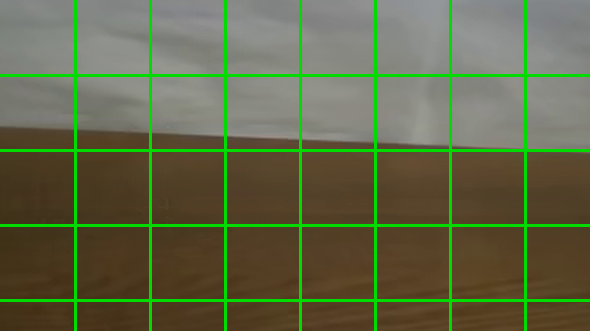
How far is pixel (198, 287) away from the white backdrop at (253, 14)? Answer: roughly 319 millimetres
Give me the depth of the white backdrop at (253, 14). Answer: roughly 594 millimetres
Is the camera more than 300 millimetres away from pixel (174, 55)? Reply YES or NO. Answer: YES
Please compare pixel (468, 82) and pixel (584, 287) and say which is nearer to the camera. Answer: pixel (584, 287)
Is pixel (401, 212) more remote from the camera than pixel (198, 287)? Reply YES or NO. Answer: YES
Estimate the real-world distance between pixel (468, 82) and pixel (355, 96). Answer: roughly 134 millimetres
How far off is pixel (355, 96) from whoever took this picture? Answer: roughly 652 millimetres
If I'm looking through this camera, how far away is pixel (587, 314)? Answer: roughly 416 millimetres
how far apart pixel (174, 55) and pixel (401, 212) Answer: roughly 292 millimetres
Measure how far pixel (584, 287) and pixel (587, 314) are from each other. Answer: roughly 39 millimetres
